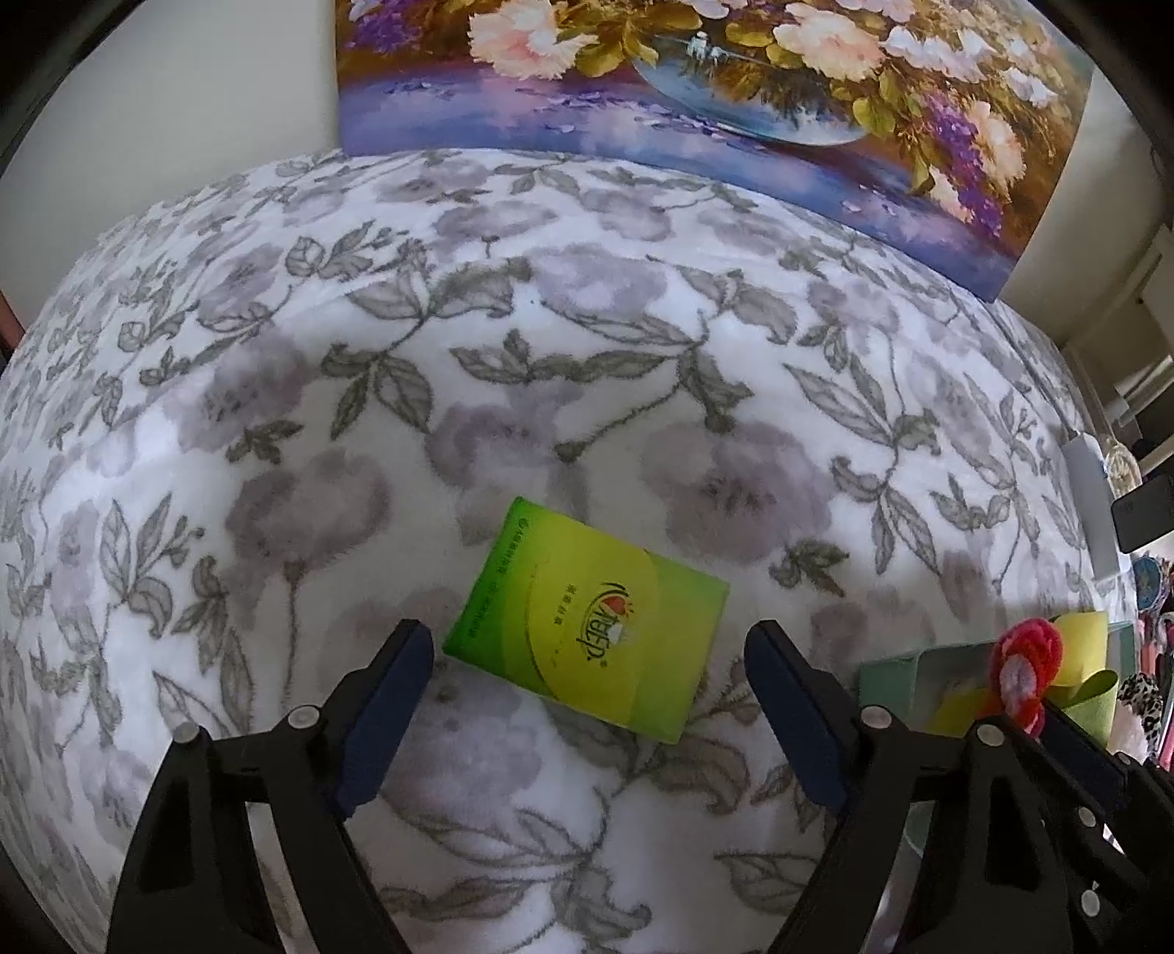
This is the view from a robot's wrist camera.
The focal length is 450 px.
Can you work out the 3D position of the green tissue pack relative to the camera? Please use x right, y up, z backward and give the numbers in inches.
(0.0, -1.1, -4.2)
